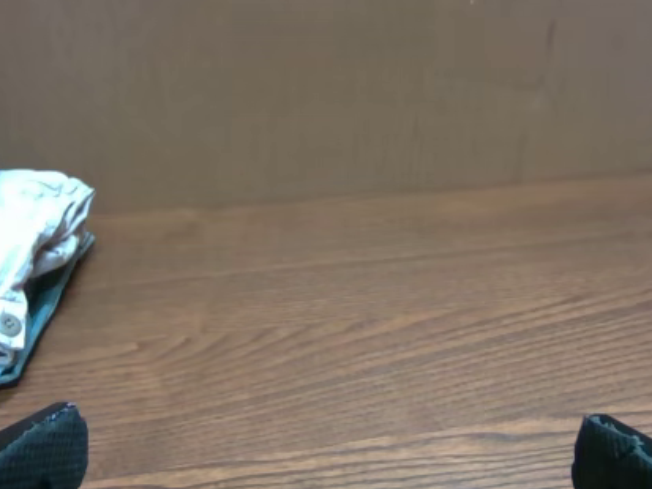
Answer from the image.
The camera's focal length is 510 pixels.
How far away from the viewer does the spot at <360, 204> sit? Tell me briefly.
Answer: Close to 61.2 centimetres.
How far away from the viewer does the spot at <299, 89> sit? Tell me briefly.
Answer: Close to 55.6 centimetres.
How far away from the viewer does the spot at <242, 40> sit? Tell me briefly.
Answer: Close to 52.1 centimetres.
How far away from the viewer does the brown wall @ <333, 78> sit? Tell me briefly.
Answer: Close to 55.5 centimetres.
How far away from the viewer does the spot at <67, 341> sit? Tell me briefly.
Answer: Close to 39.4 centimetres.
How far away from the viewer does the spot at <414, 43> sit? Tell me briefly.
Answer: Close to 54.9 centimetres.
